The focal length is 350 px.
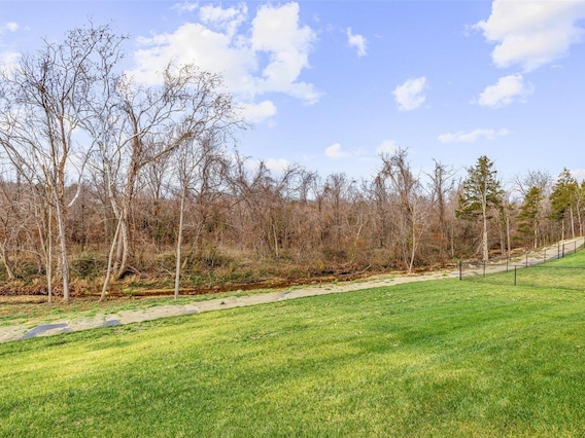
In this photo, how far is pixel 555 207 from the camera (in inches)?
1832

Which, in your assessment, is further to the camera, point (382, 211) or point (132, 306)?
point (382, 211)

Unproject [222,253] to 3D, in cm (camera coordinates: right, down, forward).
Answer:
(-510, 253, 2587)

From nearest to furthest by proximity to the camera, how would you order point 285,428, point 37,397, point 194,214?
point 285,428 < point 37,397 < point 194,214

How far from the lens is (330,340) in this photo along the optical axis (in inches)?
237

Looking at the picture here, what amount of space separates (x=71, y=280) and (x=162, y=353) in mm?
18377

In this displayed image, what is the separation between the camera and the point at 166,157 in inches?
701

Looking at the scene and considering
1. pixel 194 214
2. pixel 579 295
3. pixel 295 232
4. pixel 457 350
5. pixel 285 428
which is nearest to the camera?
pixel 285 428

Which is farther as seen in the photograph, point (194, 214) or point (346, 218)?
point (346, 218)

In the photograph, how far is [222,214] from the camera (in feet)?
84.1

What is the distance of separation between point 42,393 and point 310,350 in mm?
3544

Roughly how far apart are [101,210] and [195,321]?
19.9 m

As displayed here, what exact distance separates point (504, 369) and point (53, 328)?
9890 mm

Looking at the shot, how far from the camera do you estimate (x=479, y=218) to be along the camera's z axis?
1318 inches

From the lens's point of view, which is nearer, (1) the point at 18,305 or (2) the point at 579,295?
(2) the point at 579,295

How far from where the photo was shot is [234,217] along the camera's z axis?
2694 cm

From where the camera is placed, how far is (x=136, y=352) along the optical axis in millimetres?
6046

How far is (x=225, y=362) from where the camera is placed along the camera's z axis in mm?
5156

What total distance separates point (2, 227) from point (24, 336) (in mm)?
14738

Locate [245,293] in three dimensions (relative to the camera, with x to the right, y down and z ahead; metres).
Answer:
(-2.11, 3.36, 15.87)

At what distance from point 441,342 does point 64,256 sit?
14518mm

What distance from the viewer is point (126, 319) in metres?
9.83

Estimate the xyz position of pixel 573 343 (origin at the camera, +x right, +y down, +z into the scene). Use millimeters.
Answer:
(3907, 1744, 4918)
